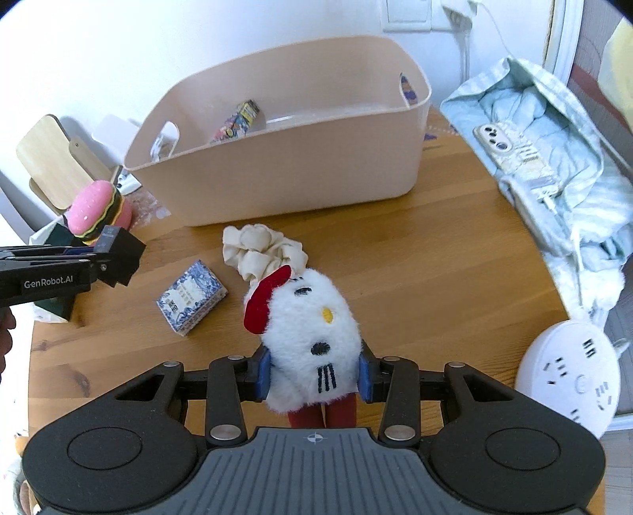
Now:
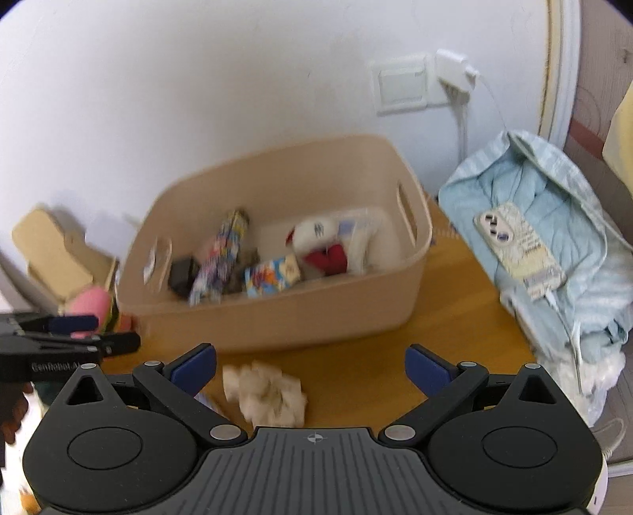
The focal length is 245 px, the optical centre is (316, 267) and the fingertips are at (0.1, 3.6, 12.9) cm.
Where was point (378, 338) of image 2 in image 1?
[378, 208]
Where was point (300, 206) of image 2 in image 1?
[308, 99]
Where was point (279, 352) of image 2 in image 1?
[280, 217]
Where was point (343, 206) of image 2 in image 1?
[349, 101]
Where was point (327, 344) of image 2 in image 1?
[326, 211]
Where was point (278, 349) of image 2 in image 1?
[279, 214]
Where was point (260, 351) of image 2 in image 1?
[261, 217]
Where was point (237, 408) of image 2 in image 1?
[235, 271]
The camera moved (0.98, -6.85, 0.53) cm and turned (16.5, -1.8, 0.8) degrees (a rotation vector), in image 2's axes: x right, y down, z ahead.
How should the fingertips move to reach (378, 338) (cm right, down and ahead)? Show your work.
Same point in image 1: (378, 208)
Lens distortion: too large to triangulate
Depth ≈ 24.4 cm
Right of the camera ≈ 6.5 cm
Down from the camera ≈ 7.5 cm
Offset = (right, down, depth) - fingertips = (6.5, 7.5, 24.4) - (0.1, 3.6, 12.9) = (6.4, 3.9, 11.5) cm
If I closed now, would that point be between the fingertips? no
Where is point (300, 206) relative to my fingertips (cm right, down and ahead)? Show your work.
Same point in image 1: (308, 99)
Lens distortion: too large to triangulate
Depth ≈ 33.9 cm
Right of the camera ≈ -2.3 cm
Down from the camera ≈ -8.6 cm
Offset = (right, down, depth) - fingertips = (-2.3, -8.6, 33.9) - (0.1, 3.6, 12.9) = (-2.4, -12.2, 21.0) cm
If I closed now, would that point be between the fingertips? no
